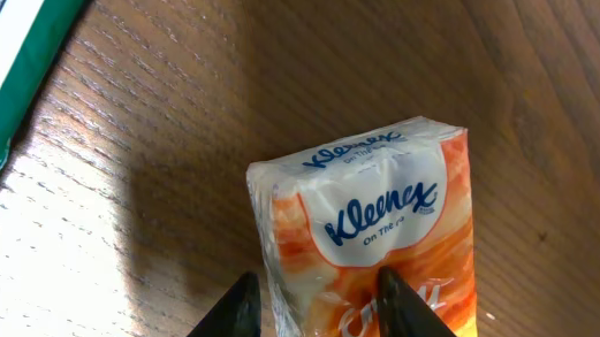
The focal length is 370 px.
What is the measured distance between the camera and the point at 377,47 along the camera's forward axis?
0.101 meters

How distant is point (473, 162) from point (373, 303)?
6.1 cm

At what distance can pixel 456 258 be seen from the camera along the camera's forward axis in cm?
9.5

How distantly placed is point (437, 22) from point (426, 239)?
0.201ft

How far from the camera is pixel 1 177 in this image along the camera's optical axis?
0.269ft

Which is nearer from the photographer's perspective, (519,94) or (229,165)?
(229,165)

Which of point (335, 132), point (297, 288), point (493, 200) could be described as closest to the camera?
point (297, 288)

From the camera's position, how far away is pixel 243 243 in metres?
0.102

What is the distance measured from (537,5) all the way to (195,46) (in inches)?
4.13

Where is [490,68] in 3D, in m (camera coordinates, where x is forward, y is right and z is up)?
(0.113, 0.059, 0.031)

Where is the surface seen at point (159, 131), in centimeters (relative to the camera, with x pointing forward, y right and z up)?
(8.9, -3.3, 0.9)

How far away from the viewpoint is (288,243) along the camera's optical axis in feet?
0.258

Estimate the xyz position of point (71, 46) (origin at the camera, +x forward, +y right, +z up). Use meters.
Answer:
(0.080, -0.048, 0.026)

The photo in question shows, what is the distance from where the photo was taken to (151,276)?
0.096 meters

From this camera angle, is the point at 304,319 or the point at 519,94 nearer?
the point at 304,319

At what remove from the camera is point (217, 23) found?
0.287 feet

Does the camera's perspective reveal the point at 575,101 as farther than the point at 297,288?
Yes

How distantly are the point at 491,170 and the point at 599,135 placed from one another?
0.169 ft

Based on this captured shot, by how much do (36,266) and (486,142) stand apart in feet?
0.424

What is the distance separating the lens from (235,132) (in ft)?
0.310

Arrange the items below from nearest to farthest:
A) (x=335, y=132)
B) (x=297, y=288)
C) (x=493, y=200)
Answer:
1. (x=297, y=288)
2. (x=335, y=132)
3. (x=493, y=200)

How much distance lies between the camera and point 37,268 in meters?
0.088

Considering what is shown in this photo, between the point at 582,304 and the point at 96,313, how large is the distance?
0.182 m
